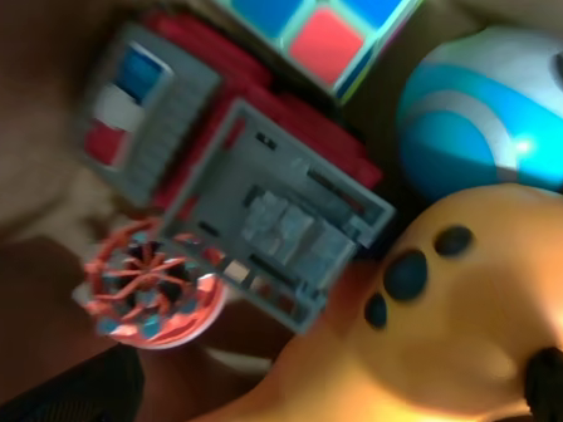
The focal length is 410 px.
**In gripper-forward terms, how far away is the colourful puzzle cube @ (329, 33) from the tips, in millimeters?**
The forward distance from the fingertips along the approach axis to the colourful puzzle cube @ (329, 33) is 47 millimeters.

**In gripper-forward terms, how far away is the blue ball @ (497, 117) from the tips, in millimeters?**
The forward distance from the fingertips along the approach axis to the blue ball @ (497, 117) is 41 millimeters.

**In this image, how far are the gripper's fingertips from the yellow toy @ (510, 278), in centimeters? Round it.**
Right now, the yellow toy @ (510, 278) is 5 centimeters from the gripper tips.

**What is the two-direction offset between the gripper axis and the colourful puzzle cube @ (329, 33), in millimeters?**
In the gripper's own frame, pointing the fingers straight at the colourful puzzle cube @ (329, 33) calls for a shift of 1 millimeter right and 70 millimeters up.

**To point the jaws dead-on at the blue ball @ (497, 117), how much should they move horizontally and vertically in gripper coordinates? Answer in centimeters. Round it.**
The alignment correction needed for the blue ball @ (497, 117) in the end effector's frame is 5 centimeters right and 5 centimeters up.

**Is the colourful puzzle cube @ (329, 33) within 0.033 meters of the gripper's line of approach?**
Nope.

